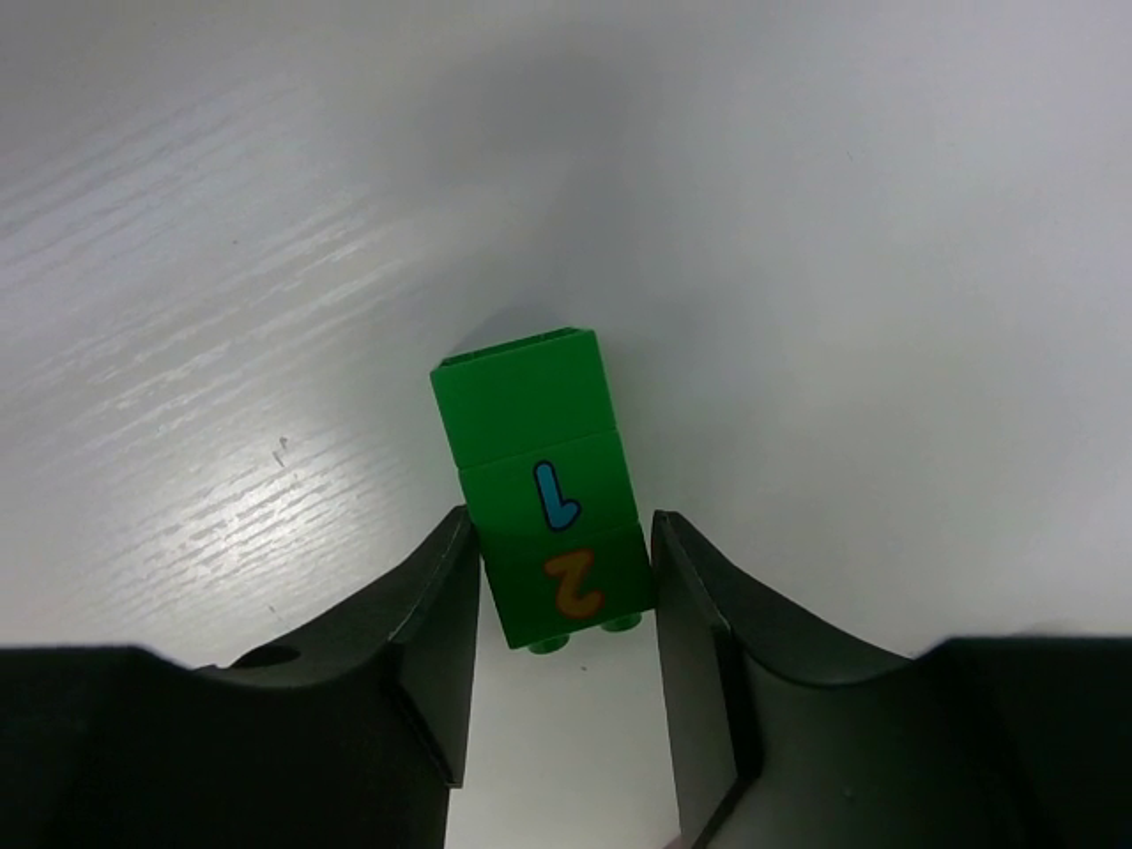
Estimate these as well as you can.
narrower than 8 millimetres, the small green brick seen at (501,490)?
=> No
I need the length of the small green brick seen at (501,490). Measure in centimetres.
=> 3.0 centimetres or so.
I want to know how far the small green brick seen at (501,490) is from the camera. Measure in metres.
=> Depth: 0.131 metres.
